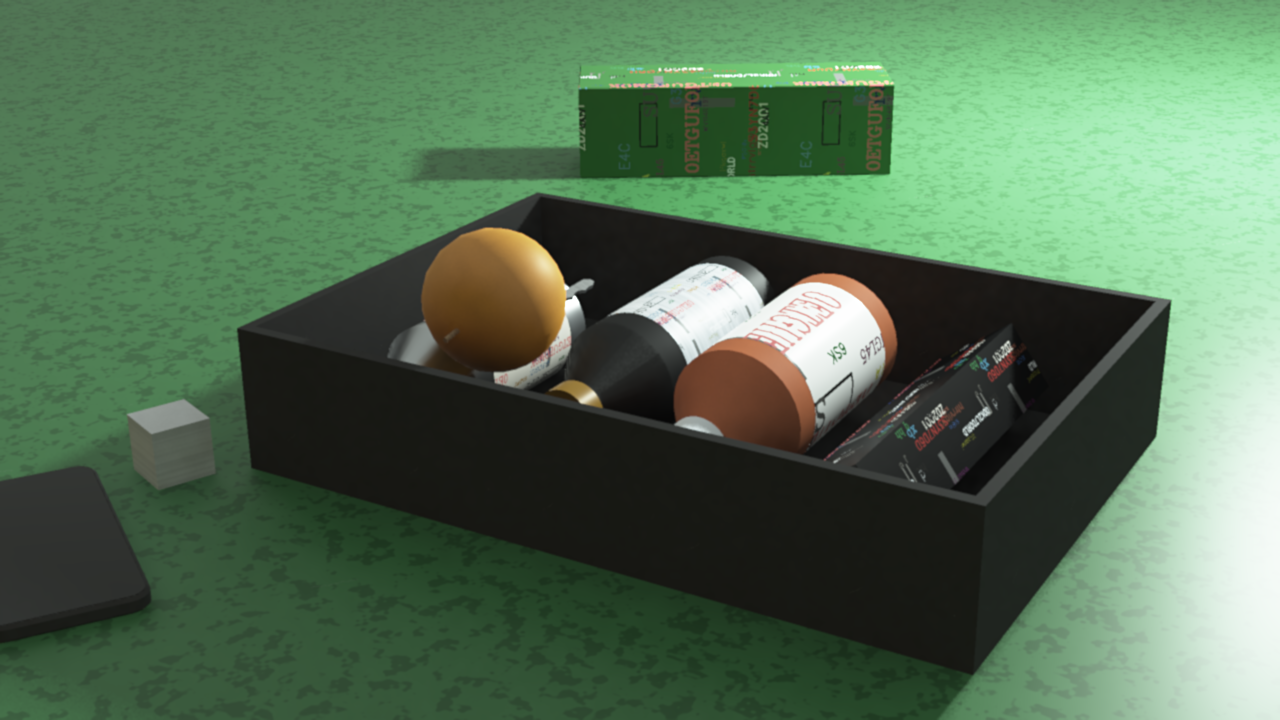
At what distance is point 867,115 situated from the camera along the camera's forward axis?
1328mm

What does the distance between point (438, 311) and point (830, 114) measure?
0.573 m

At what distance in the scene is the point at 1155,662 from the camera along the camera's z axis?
2.297 feet

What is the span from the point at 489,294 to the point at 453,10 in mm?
1216

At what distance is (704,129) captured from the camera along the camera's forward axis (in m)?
1.331

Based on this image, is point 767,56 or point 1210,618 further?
point 767,56

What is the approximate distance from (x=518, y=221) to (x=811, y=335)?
256mm

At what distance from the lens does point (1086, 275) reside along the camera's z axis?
112.8cm

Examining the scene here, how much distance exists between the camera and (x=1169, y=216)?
4.075 feet

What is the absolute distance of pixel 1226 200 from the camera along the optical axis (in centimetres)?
127.6

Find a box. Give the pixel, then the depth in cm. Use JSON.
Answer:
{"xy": [735, 120], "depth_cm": 132.8}

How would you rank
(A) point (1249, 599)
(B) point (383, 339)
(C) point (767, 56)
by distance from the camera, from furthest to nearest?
(C) point (767, 56), (B) point (383, 339), (A) point (1249, 599)

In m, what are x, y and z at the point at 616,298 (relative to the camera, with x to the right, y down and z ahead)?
(-0.014, -0.037, 1.040)

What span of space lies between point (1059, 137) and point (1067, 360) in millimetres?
583

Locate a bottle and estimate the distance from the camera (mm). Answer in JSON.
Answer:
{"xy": [791, 366], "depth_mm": 812}

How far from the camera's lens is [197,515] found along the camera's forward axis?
0.827m

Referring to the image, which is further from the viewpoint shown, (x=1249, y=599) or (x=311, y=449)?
(x=311, y=449)

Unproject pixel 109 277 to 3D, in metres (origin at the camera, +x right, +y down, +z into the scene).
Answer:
(-0.346, -0.054, 1.143)

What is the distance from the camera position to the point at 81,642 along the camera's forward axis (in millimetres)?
722
